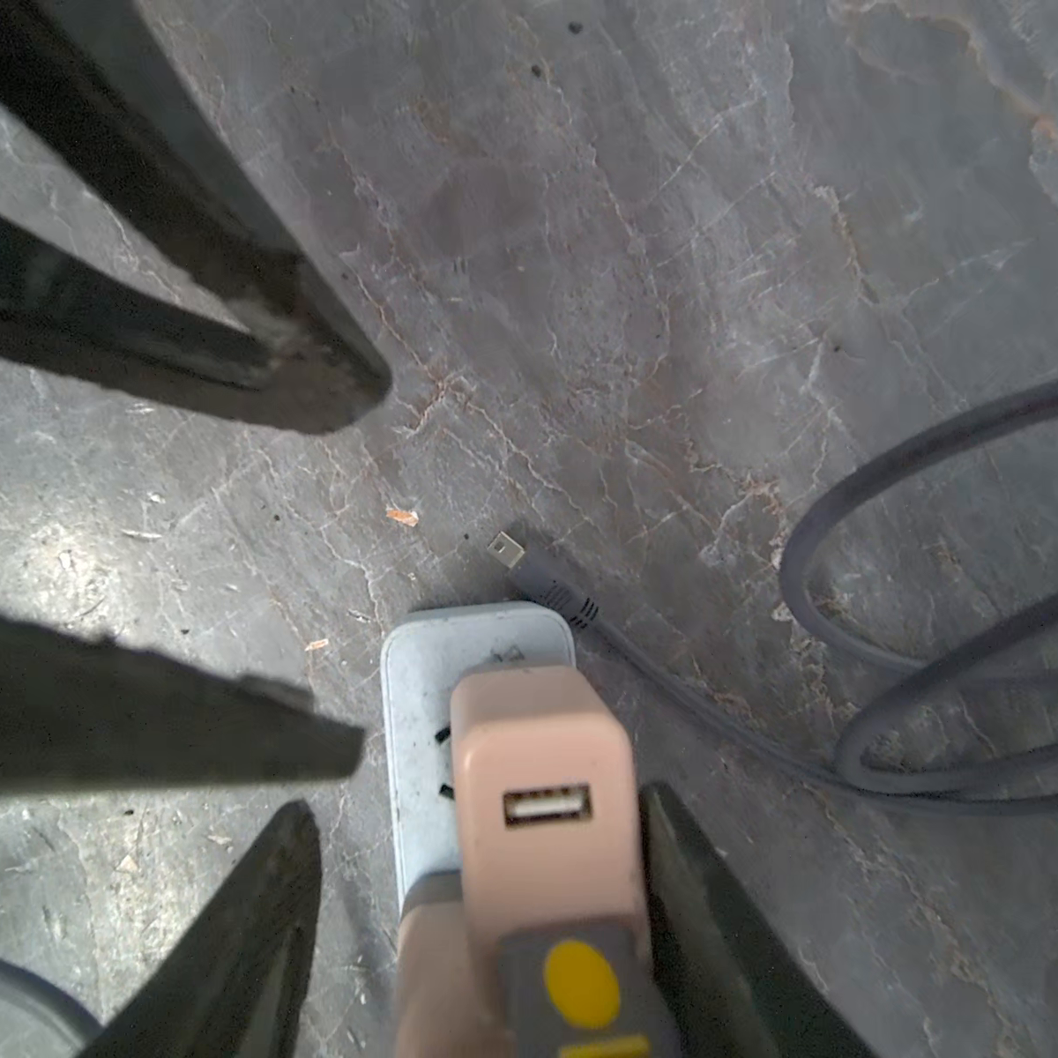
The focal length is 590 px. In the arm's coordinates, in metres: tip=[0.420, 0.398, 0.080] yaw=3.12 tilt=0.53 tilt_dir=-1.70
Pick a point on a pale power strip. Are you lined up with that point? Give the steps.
Pale power strip: pixel (427, 677)
Going straight down, the gripper lands at: (468, 850)
Offset right in the picture ~ -0.006 m
Offset up in the picture ~ 0.020 m
Picture right, in the arm's axes = (cos(yaw), sin(yaw)) = (cos(3.12), sin(3.12)) = (-1.000, 0.022)
Picture up, in the arm's axes = (-sin(yaw), cos(yaw)) = (-0.022, -1.000)
Move = offset right * picture right + offset up * picture up = -0.006 * (-1.000, 0.022) + 0.020 * (-0.022, -1.000) = (0.006, -0.020) m
Goal = tip + move = (0.420, 0.398) + (0.006, -0.020) = (0.426, 0.378) m
Length of the move = sqrt(0.006**2 + (-0.020)**2) = 0.021 m
Lined up (within 0.02 m)? 0.021 >= 0.02, so no
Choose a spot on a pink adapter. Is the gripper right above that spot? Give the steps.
Pink adapter: pixel (537, 733)
Going straight down, the gripper lands at: (468, 850)
Offset right in the picture ~ 0.010 m
Offset up in the picture ~ 0.020 m
Picture right, in the arm's axes = (cos(yaw), sin(yaw)) = (cos(3.12), sin(3.12)) = (-1.000, 0.022)
Picture up, in the arm's axes = (-sin(yaw), cos(yaw)) = (-0.022, -1.000)
Move = offset right * picture right + offset up * picture up = 0.010 * (-1.000, 0.022) + 0.020 * (-0.022, -1.000) = (-0.010, -0.020) m
Goal = tip + move = (0.420, 0.398) + (-0.010, -0.020) = (0.410, 0.378) m
Length of the move = sqrt((-0.010)**2 + (-0.020)**2) = 0.022 m
Lined up (within 0.02 m)? 0.022 >= 0.02, so no
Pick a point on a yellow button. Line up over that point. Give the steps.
Yellow button: pixel (584, 984)
Going straight down, the gripper lands at: (468, 850)
Offset right in the picture ~ 0.014 m
Offset up in the picture ~ -0.006 m
Picture right, in the arm's axes = (cos(yaw), sin(yaw)) = (cos(3.12), sin(3.12)) = (-1.000, 0.022)
Picture up, in the arm's axes = (-sin(yaw), cos(yaw)) = (-0.022, -1.000)
Move = offset right * picture right + offset up * picture up = 0.014 * (-1.000, 0.022) + (-0.006) * (-0.022, -1.000) = (-0.014, 0.006) m
Goal = tip + move = (0.420, 0.398) + (-0.014, 0.006) = (0.406, 0.404) m
Length of the move = sqrt((-0.014)**2 + 0.006**2) = 0.015 m
Lined up already (within 0.02 m)? 0.015 < 0.02, so yes
